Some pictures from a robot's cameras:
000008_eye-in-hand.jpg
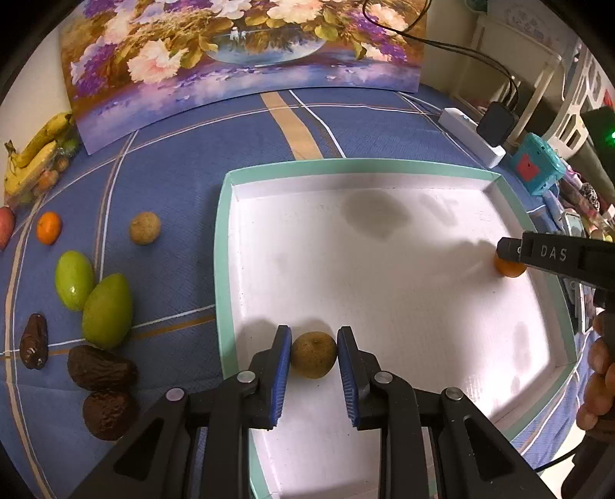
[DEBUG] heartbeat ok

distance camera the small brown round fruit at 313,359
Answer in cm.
I'd estimate 10.7cm.

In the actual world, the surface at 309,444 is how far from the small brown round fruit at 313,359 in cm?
I'd say 5.7cm.

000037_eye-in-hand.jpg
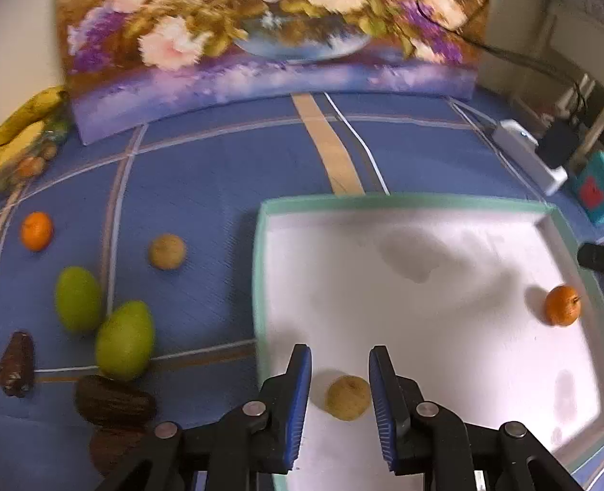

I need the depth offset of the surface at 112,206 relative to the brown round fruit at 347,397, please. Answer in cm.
The surface at 112,206 is 9.9cm farther back.

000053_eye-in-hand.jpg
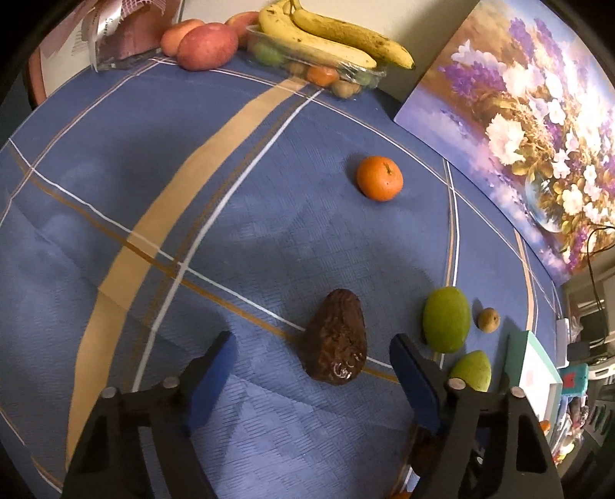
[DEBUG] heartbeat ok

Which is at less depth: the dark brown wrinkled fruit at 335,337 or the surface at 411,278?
The dark brown wrinkled fruit at 335,337 is closer.

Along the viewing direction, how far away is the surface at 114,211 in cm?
Around 11.5cm.

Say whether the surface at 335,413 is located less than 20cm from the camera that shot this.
yep

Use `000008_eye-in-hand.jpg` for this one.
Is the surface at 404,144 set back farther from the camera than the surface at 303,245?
yep

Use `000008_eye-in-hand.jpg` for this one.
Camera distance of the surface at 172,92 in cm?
Estimated at 21.5cm.

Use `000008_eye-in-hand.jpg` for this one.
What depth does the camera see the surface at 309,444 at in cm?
It's about 10.9cm away.

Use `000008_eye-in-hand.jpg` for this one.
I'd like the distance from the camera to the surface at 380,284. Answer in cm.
15.3cm.

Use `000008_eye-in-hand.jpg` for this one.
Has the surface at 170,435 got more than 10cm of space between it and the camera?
nope

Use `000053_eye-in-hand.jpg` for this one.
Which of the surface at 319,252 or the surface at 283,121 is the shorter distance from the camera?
the surface at 319,252

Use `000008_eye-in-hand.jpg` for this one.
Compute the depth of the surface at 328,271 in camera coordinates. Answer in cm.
15.5cm.

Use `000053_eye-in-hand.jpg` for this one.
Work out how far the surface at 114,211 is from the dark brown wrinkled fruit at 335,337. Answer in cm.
About 16.3cm, straight-line.

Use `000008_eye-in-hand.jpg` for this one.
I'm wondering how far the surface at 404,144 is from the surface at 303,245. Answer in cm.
Close to 18.2cm.

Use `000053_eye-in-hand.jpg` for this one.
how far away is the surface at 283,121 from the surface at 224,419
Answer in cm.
Estimated: 23.6cm.

